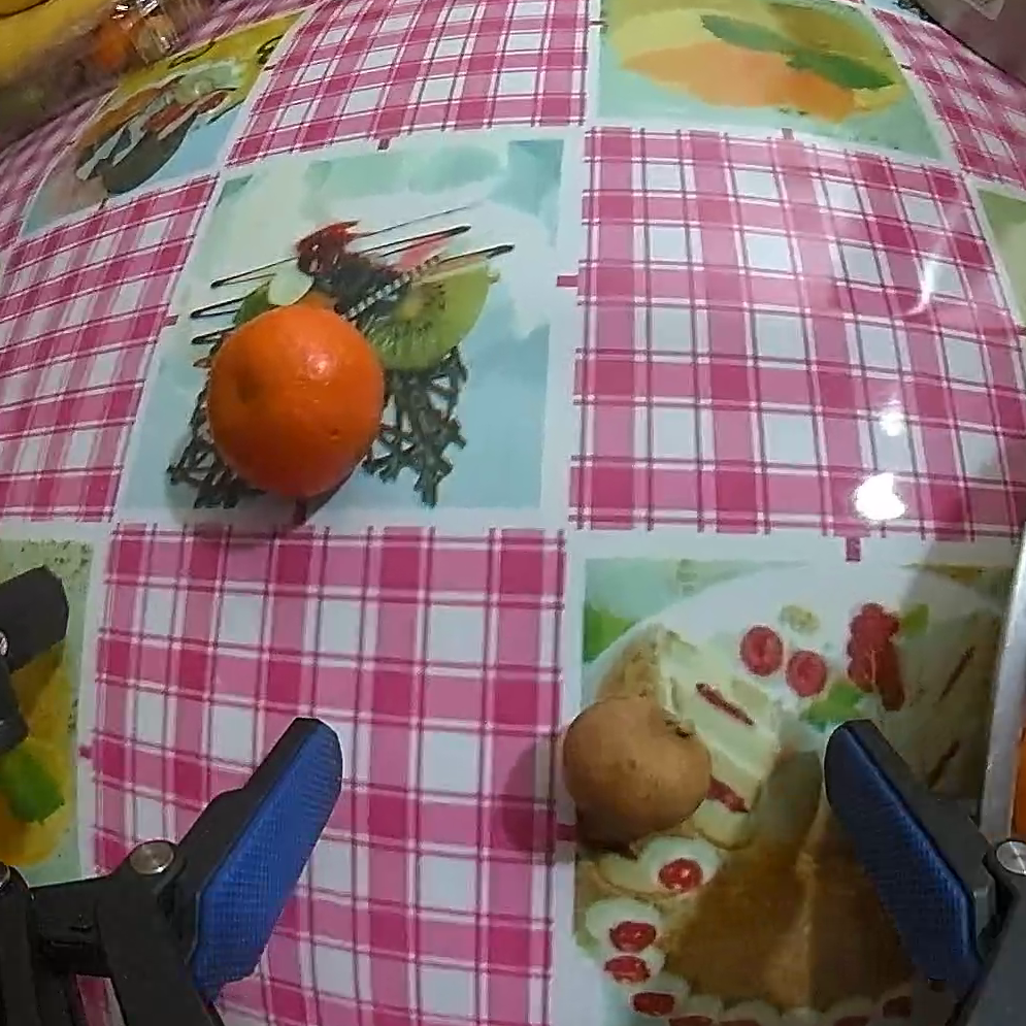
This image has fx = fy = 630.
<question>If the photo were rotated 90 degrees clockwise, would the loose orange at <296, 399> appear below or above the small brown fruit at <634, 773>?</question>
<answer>above</answer>
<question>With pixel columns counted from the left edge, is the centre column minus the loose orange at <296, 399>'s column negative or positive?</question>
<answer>positive</answer>
